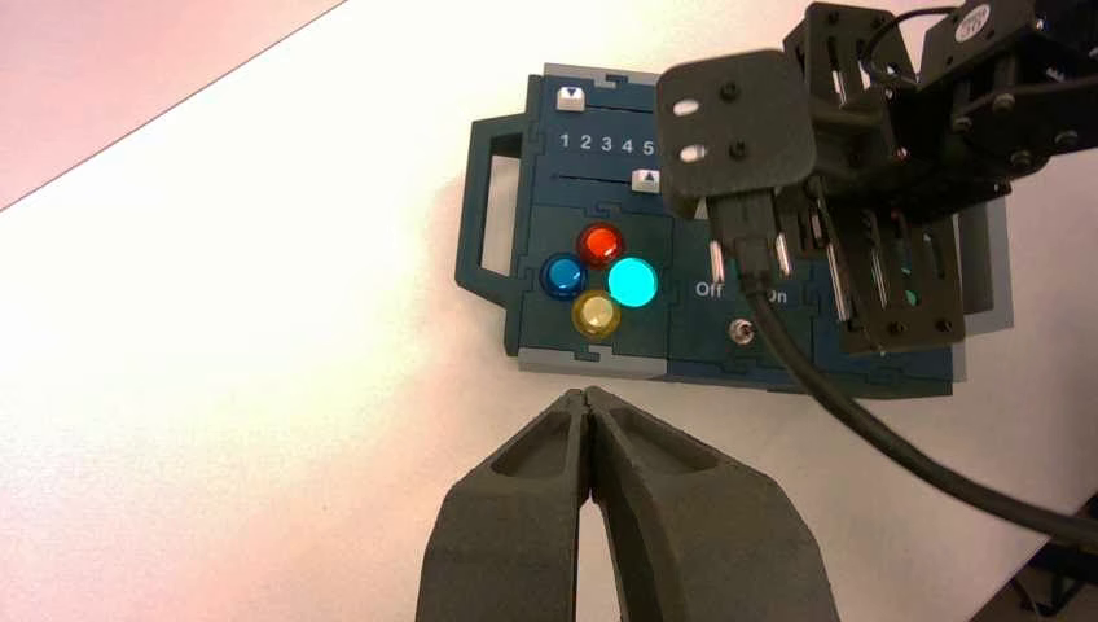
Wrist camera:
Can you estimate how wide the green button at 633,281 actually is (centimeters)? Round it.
3 centimeters
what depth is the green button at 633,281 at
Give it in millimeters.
379 millimeters
